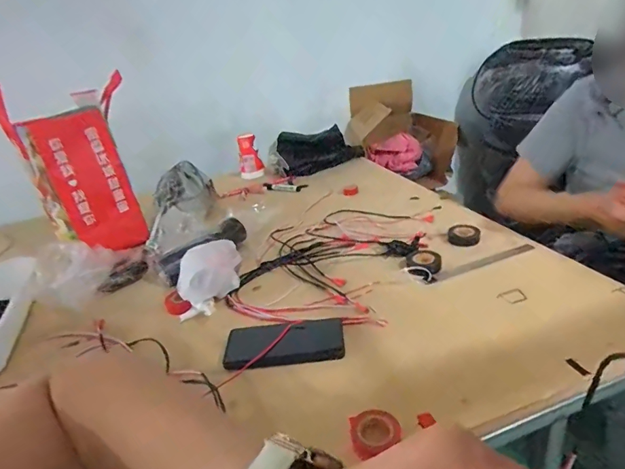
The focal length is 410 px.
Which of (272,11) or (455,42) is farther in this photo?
(455,42)

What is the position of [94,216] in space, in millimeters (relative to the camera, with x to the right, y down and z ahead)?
(-494, -41, 928)

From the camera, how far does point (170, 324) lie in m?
0.695

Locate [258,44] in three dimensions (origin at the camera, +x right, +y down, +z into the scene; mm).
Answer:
(-146, -512, 1107)

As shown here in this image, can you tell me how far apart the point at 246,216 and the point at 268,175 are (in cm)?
41.4

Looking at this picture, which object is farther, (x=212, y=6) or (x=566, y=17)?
(x=566, y=17)

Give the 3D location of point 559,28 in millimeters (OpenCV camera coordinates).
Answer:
(1224, -1019, 2036)

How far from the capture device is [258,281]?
2.531ft

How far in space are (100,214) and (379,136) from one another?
142.1 centimetres

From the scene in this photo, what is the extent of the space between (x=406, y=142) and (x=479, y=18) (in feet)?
2.112

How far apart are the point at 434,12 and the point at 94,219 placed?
146.6 centimetres

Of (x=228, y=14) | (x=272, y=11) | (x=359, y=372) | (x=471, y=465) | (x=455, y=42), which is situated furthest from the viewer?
(x=455, y=42)

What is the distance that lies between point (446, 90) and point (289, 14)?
1.199m

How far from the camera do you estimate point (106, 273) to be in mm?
817

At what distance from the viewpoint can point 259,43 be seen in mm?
1108

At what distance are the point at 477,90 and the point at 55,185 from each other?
6.161 ft

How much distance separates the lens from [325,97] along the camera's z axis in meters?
1.632

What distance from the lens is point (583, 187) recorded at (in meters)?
0.871

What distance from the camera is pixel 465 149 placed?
211.4cm

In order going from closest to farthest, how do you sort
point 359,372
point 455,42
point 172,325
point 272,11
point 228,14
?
point 359,372, point 172,325, point 228,14, point 272,11, point 455,42

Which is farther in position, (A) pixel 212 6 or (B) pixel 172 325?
(A) pixel 212 6

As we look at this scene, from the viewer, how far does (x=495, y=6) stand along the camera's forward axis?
1.839 meters

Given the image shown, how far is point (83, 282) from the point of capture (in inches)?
32.20
